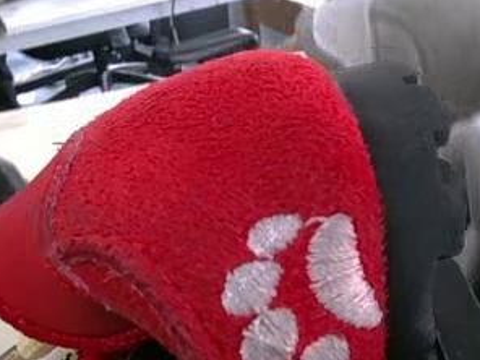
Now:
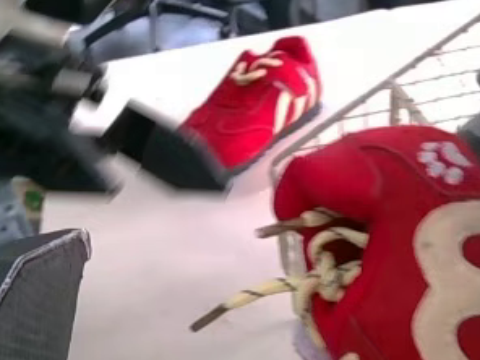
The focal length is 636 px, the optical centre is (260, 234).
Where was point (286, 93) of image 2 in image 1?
hidden
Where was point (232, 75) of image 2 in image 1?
hidden
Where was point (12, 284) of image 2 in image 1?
on the gripper
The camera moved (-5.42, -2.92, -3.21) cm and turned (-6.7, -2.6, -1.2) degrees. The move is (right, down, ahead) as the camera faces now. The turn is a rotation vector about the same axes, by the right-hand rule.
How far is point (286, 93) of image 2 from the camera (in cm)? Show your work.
Match in image 1: hidden, so can't triangulate
Depth by eye ≈ 50.3 cm
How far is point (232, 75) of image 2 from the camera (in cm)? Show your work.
Match in image 1: hidden, so can't triangulate
Depth by eye ≈ 51.4 cm
